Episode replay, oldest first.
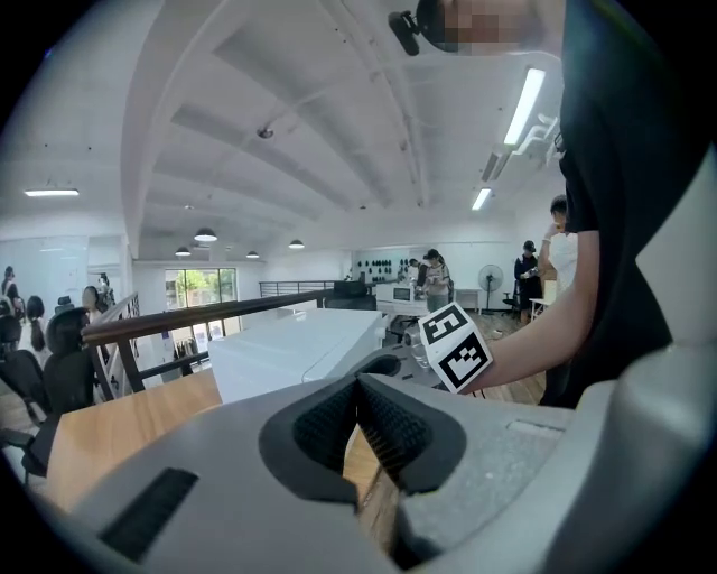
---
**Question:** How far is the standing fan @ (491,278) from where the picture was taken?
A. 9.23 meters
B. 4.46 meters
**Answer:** B

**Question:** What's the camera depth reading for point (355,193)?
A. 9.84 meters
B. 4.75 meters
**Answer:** B

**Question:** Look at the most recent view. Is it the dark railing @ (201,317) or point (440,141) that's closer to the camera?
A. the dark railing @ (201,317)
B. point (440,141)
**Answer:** A

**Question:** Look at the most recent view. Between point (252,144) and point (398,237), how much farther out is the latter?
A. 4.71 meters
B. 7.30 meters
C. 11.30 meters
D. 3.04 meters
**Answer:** D

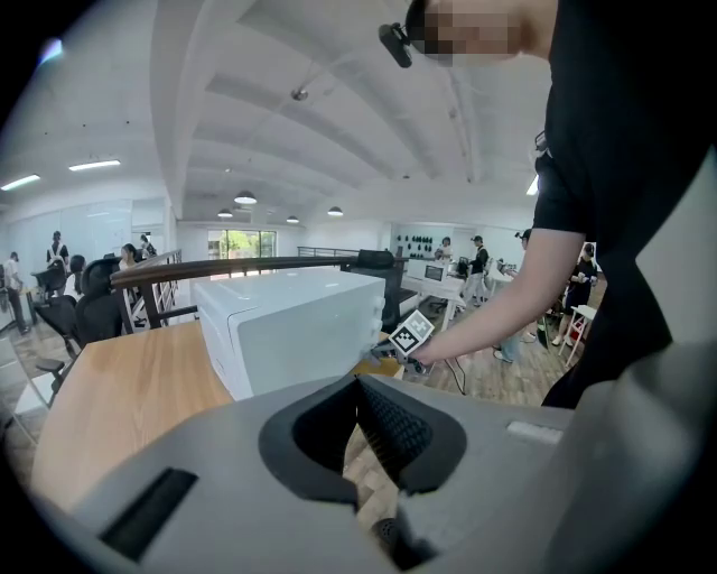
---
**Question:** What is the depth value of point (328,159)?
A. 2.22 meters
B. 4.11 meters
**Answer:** B

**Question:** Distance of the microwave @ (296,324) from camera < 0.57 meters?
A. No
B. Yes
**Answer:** B

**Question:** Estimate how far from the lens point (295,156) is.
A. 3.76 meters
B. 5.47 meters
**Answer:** A

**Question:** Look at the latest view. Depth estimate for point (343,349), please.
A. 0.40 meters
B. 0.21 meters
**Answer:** A

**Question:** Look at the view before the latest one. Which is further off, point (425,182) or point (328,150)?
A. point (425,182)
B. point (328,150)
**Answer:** A

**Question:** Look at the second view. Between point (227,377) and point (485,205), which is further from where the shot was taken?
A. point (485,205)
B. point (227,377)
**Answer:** A

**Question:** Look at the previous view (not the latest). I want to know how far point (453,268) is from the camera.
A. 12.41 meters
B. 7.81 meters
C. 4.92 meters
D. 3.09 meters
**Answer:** C

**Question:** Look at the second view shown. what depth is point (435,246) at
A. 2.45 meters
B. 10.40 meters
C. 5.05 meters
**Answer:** C

